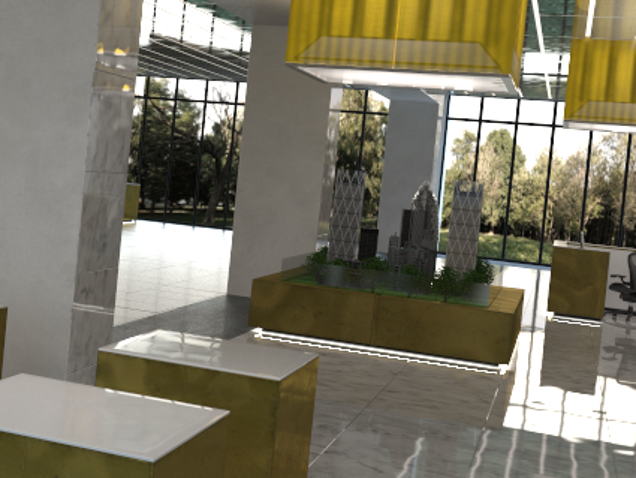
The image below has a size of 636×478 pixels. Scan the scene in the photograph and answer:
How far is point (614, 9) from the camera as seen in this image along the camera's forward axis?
25262mm

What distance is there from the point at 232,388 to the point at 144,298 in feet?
48.1

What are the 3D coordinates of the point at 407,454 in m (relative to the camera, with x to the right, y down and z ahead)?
(0.75, 2.01, 13.07)

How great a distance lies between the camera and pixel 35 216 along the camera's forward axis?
12.5 meters

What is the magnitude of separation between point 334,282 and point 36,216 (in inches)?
345

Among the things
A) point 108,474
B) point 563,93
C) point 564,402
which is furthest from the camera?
point 563,93

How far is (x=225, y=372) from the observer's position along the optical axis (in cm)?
911

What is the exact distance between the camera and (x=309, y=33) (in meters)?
20.0

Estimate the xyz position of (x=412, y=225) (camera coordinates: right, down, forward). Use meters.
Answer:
(1.50, -0.25, 23.75)

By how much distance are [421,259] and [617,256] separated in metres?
12.3

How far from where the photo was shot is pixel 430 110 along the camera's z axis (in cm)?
4805

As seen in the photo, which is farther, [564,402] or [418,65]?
[418,65]

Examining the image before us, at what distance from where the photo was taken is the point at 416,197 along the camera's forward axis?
24403mm

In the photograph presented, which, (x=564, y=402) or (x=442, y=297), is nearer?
(x=564, y=402)

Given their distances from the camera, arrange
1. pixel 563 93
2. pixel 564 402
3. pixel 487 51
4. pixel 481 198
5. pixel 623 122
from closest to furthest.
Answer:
1. pixel 564 402
2. pixel 487 51
3. pixel 481 198
4. pixel 623 122
5. pixel 563 93

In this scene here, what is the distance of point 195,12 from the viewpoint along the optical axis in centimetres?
2923

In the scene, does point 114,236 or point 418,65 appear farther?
point 418,65

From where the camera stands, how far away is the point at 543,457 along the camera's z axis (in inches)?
550

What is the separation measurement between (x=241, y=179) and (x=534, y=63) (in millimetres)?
12782

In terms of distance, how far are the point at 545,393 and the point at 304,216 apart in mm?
8539

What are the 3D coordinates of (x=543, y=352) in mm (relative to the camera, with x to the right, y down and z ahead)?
(3401, 1803, 23135)

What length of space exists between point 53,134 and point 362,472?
4.17 meters

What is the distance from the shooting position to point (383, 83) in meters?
22.7
